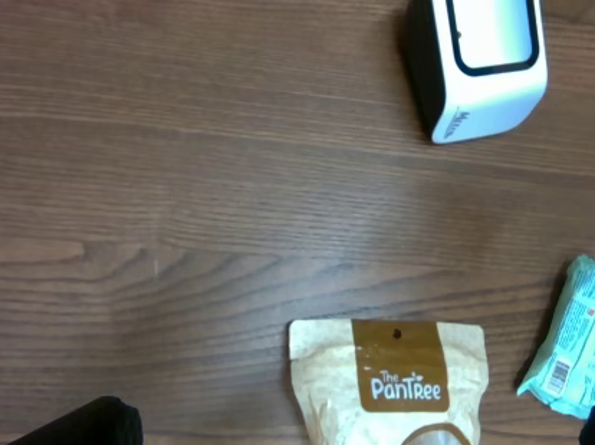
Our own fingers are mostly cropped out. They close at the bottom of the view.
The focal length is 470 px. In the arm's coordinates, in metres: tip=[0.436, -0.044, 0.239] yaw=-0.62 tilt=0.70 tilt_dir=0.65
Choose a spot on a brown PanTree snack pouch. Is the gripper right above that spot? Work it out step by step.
Brown PanTree snack pouch: pixel (388, 375)
Going straight down, the gripper lands at: (269, 376)
Offset right in the picture ≈ 0.077 m
Offset up in the picture ≈ 0.002 m
Picture right, in the arm's axes = (cos(yaw), sin(yaw)) = (cos(-0.62), sin(-0.62)) = (0.814, -0.581)
Picture up, in the arm's axes = (-sin(yaw), cos(yaw)) = (0.581, 0.814)
Move = offset right × picture right + offset up × picture up = 0.077 × (0.814, -0.581) + 0.002 × (0.581, 0.814) = (0.064, -0.043) m
Target = tip + move = (0.436, -0.044) + (0.064, -0.043) = (0.500, -0.087) m
Distance to move = √(0.064² + (-0.043)²) = 0.077 m
Lined up (within 0.02 m)? 0.077 ≥ 0.02, so no
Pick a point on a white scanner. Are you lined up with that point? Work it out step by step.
White scanner: pixel (474, 50)
Going straight down, the gripper lands at: (269, 376)
Offset right in the picture ≈ 0.126 m
Offset up in the picture ≈ 0.226 m
Picture right, in the arm's axes = (cos(yaw), sin(yaw)) = (cos(-0.62), sin(-0.62)) = (0.814, -0.581)
Picture up, in the arm's axes = (-sin(yaw), cos(yaw)) = (0.581, 0.814)
Move = offset right × picture right + offset up × picture up = 0.126 × (0.814, -0.581) + 0.226 × (0.581, 0.814) = (0.234, 0.111) m
Target = tip + move = (0.436, -0.044) + (0.234, 0.111) = (0.670, 0.067) m
Distance to move = √(0.234² + 0.111²) = 0.259 m
Lined up (within 0.02 m)? 0.259 ≥ 0.02, so no
